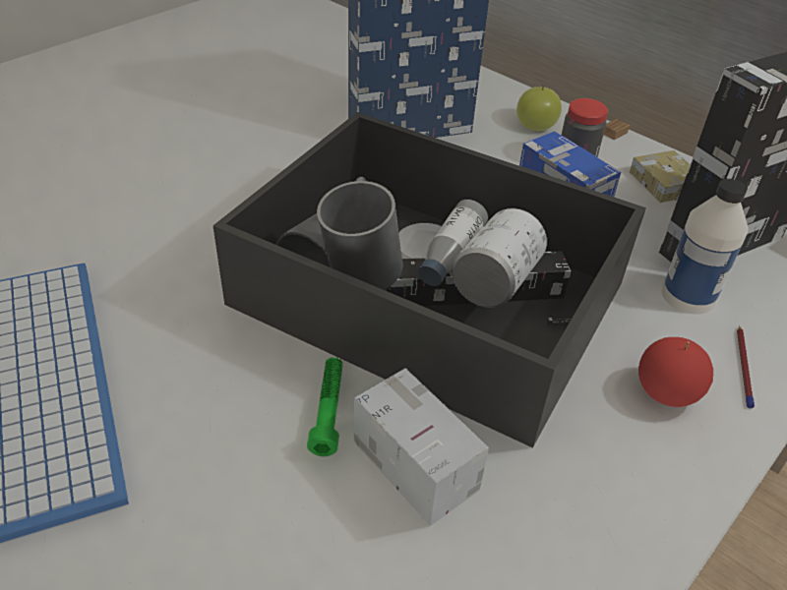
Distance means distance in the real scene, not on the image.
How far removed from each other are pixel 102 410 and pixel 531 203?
0.558 m

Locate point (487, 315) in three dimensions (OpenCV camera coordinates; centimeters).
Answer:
(11.3, 2.4, 92.3)

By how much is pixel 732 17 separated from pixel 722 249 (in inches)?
19.96

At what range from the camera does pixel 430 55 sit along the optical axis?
1.122m

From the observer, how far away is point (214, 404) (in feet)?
2.654

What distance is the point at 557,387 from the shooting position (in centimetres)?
77.7

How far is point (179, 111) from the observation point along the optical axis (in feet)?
4.105

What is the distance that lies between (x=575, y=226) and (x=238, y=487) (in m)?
0.511

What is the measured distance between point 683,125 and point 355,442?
88.6 centimetres

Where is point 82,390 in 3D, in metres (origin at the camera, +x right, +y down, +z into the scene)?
(-0.323, 0.100, 0.794)

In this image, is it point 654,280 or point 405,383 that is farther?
point 654,280

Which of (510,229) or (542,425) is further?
(510,229)

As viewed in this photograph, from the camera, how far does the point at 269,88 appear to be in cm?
132.0

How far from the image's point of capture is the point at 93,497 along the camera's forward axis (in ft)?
2.317

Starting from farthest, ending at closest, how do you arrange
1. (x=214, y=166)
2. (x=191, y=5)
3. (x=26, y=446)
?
(x=191, y=5) → (x=214, y=166) → (x=26, y=446)

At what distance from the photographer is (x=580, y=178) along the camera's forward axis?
100.9 centimetres

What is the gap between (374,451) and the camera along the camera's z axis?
29.44 inches
